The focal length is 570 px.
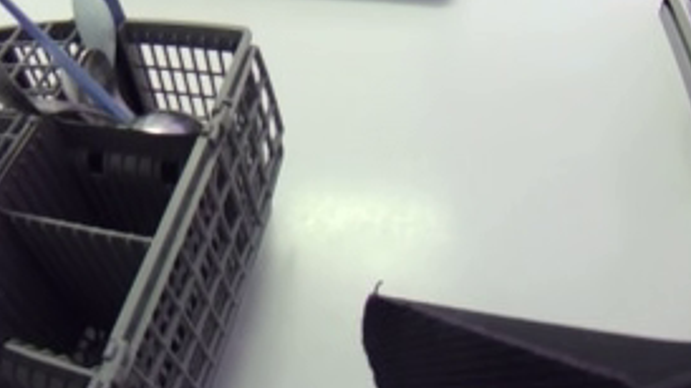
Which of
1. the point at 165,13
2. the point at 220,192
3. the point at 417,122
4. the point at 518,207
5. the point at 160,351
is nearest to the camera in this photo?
the point at 160,351

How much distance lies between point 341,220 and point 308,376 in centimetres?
9.3

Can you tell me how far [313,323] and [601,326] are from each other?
154 mm

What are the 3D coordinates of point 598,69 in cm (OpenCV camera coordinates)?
(20.0, -8.9, 40.3)

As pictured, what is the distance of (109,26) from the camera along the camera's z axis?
8.97 inches

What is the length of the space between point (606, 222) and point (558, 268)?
0.05 metres

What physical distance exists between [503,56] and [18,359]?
373 mm

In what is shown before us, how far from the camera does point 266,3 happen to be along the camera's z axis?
18.03 inches

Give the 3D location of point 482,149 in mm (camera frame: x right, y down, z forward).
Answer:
(88, -26, 354)

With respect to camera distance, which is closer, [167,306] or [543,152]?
[167,306]

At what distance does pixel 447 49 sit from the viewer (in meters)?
0.42

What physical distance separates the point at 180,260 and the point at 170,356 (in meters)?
0.03

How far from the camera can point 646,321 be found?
0.28 m

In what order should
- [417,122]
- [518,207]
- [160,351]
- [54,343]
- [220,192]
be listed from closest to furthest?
[160,351] < [220,192] < [54,343] < [518,207] < [417,122]

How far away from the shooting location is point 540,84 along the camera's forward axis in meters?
0.39

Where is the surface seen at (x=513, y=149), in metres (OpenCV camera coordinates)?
(0.108, -0.026, 0.354)

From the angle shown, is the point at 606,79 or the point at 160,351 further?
the point at 606,79

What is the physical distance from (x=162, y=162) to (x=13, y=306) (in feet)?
0.28

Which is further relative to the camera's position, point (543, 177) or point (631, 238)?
point (543, 177)

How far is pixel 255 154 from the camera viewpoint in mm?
249

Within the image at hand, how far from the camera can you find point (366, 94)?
386mm

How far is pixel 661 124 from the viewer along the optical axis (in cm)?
36.8

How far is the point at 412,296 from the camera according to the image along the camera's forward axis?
0.29m
